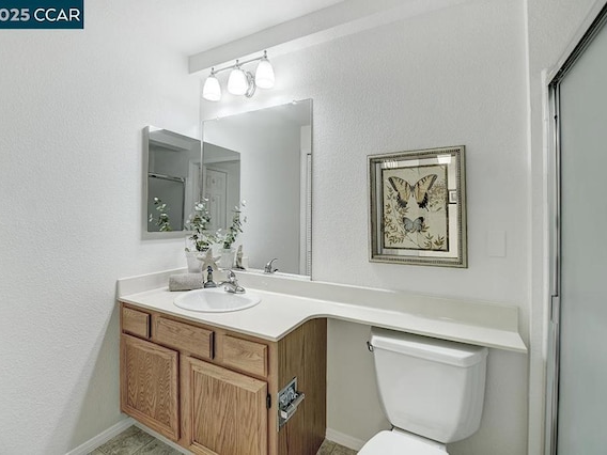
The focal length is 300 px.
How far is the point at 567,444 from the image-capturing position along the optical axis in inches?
38.9

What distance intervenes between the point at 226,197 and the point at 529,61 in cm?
186

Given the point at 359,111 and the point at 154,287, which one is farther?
the point at 154,287

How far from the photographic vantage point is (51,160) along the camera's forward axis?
152cm

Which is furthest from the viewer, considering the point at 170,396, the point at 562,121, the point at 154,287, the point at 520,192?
the point at 154,287

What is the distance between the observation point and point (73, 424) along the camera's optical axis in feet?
5.25

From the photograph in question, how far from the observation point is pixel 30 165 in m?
1.45

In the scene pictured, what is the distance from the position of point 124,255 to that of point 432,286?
1802mm

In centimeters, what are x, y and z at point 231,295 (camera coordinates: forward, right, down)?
(187, -45, 43)

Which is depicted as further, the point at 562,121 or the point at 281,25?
the point at 281,25

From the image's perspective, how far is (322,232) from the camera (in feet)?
5.84

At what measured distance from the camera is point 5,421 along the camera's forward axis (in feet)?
4.49

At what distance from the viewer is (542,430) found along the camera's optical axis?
1.18 m

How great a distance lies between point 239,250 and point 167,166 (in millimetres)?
771

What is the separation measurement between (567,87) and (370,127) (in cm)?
84

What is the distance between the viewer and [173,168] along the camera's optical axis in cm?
212

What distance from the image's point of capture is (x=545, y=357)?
3.84ft

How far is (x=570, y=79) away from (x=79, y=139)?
7.26 ft

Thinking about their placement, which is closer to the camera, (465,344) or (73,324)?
(465,344)

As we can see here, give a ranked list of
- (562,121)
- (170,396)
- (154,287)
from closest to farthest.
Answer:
1. (562,121)
2. (170,396)
3. (154,287)

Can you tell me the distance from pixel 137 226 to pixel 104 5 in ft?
4.15

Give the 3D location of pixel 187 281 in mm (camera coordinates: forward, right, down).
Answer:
(1932, -748, 349)

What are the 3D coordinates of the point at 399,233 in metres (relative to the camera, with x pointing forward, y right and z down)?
(1.55, 0.50, 0.03)
